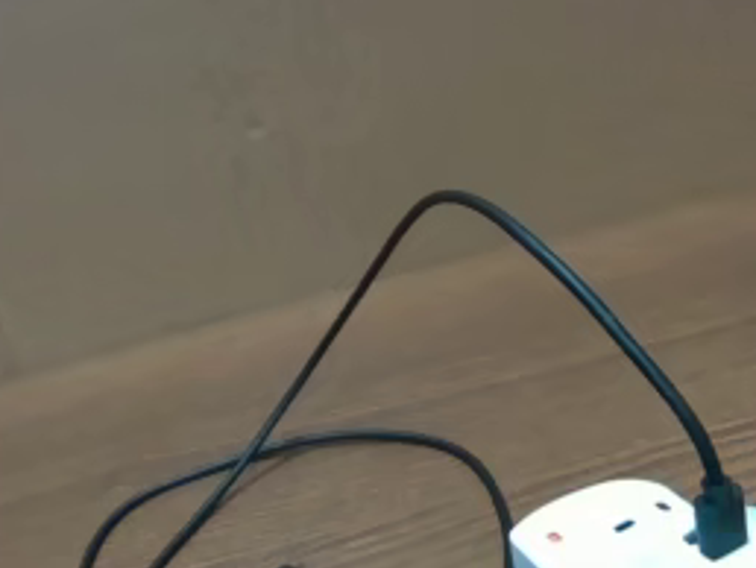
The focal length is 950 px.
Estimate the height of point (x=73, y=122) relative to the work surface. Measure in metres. 0.144 m
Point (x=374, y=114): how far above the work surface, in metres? 0.103 m
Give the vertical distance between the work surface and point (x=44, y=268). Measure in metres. 0.063 m
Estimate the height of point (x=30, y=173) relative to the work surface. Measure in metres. 0.122 m
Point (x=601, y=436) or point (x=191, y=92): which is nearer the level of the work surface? point (x=601, y=436)
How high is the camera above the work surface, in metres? 0.251 m
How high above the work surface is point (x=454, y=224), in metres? 0.022 m
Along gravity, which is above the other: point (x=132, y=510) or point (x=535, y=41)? point (x=535, y=41)
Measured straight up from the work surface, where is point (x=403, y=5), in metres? 0.161 m
